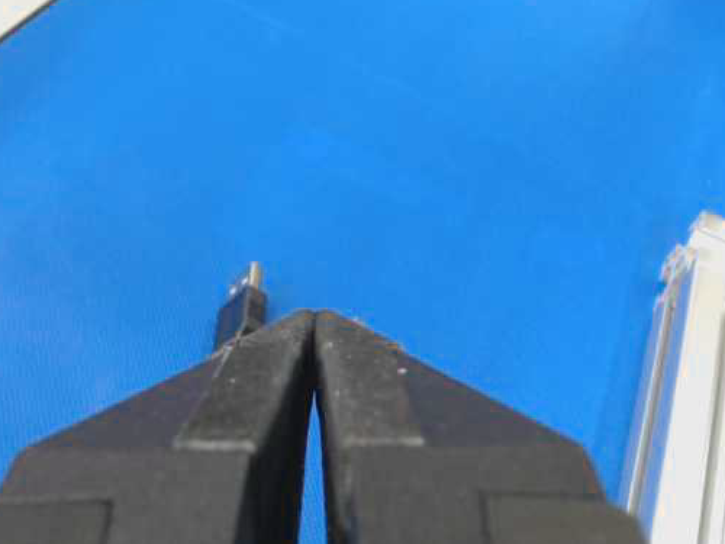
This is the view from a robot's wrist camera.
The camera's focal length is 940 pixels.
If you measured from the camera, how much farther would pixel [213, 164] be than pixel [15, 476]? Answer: Taking pixel [15, 476] as the reference, pixel [213, 164] is farther away by 237 mm.
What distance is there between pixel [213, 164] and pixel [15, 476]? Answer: distance from pixel [213, 164] to pixel [15, 476] is roughly 244 mm
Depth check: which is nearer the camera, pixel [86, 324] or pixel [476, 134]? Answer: Checking pixel [86, 324] against pixel [476, 134], the one with less depth is pixel [86, 324].
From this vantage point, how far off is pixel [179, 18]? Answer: Relative to the camera, pixel [179, 18] sits at a depth of 371 mm.
